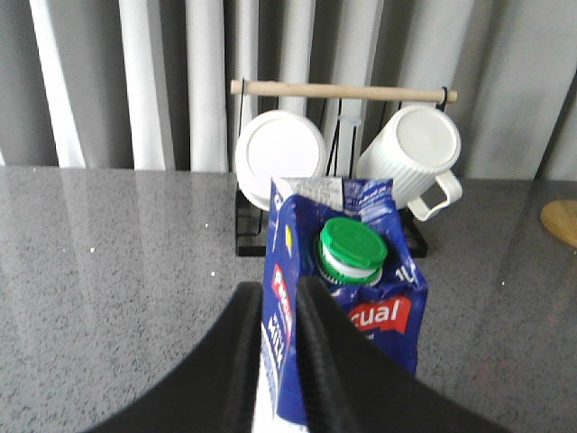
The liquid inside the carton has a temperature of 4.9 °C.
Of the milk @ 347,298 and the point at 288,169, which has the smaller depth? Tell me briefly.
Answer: It looks like the milk @ 347,298 is nearer.
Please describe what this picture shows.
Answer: A blue carton with a green cap stands on a speckled grey countertop in front of a rack holding white crockery, with a pale striped or pleated backdrop behind.
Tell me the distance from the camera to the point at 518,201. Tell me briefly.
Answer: The depth is 26.0 inches.
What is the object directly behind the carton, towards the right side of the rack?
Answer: It is a white mug with a handle.
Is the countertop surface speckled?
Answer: Yes, the countertop has a speckled surface.
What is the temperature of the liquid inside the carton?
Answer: 4.9 °C
